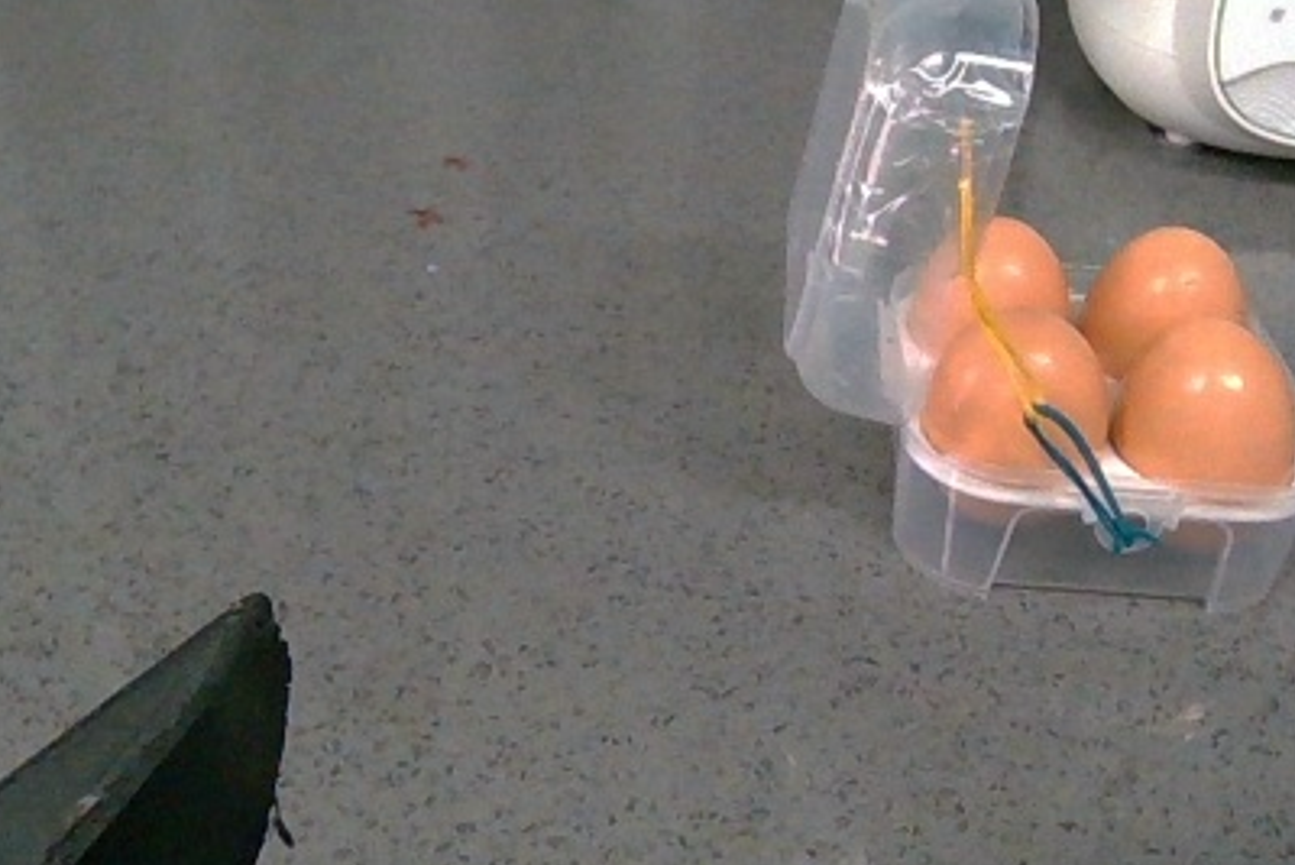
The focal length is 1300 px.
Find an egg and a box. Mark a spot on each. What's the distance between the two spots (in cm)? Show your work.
Egg: pixel (1205, 403), depth ≈ 29.0 cm
Box: pixel (934, 59), depth ≈ 25.1 cm
Difference in the image plane ≈ 9.6 cm
Depth difference = 29.0 − 25.1 = 3.9 cm
Total distance = √(difference in the image plane² + depth difference²) = √(9.6² + 3.9²) = 10.4 cm
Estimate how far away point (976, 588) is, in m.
0.307
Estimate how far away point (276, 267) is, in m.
0.428
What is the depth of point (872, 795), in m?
0.257
